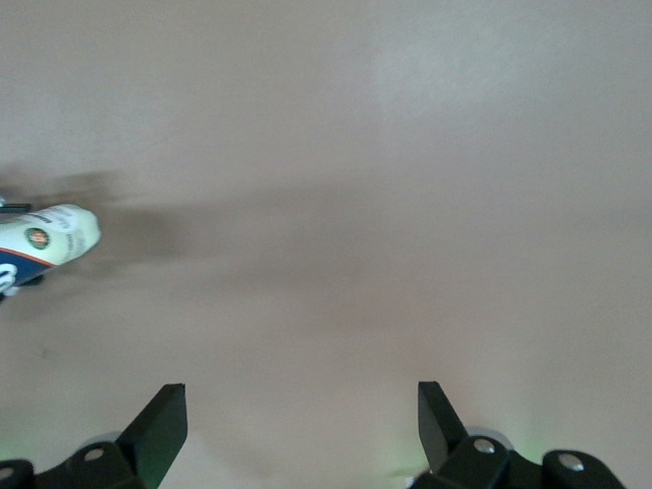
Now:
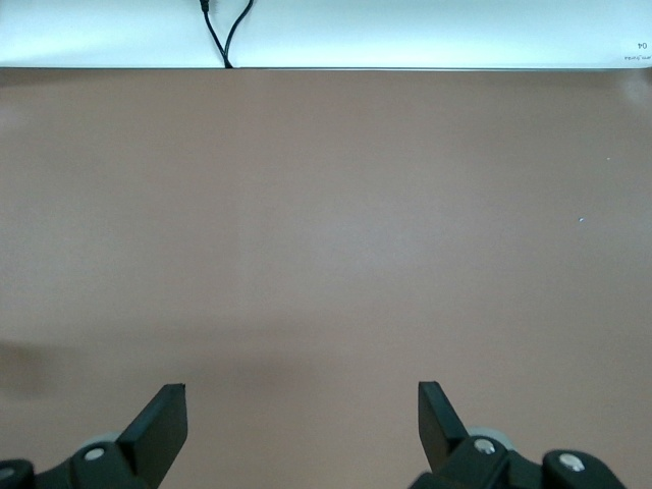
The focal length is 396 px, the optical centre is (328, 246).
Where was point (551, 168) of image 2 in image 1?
out of view
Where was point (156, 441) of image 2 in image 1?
on the gripper
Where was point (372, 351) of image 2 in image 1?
[555, 168]
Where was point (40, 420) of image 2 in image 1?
[181, 280]
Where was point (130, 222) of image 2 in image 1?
[227, 33]
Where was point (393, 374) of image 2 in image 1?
[582, 193]
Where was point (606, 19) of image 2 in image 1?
out of view
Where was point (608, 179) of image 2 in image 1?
out of view
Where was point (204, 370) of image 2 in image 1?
[348, 211]
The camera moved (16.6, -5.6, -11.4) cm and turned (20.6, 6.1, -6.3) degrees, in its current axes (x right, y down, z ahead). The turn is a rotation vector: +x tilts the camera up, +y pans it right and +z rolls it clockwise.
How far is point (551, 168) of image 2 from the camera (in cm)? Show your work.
Same point in image 1: out of view, so can't triangulate
Depth ≈ 67.4 cm
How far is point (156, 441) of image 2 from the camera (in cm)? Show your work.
Same point in image 1: it moves with the camera, so can't triangulate
Depth ≈ 12.3 cm
